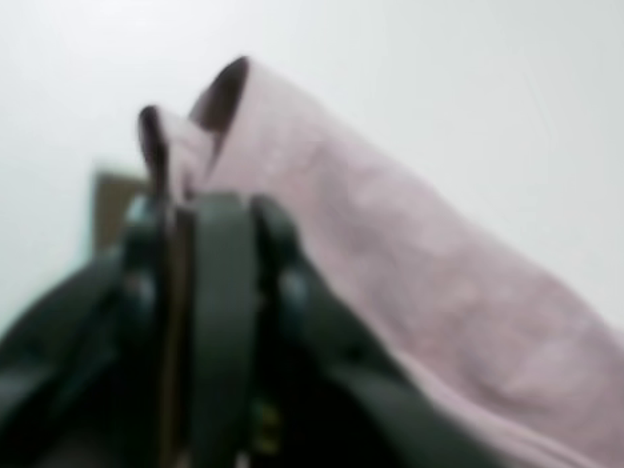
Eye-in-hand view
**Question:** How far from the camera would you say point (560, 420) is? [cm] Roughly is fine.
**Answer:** 17 centimeters.

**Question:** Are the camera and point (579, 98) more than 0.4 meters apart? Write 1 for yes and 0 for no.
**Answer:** 0

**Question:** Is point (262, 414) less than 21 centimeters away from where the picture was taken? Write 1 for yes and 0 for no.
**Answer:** 1

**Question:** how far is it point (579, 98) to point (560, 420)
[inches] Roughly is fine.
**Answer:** 3 inches.

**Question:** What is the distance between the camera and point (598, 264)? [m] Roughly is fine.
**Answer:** 0.19 meters.

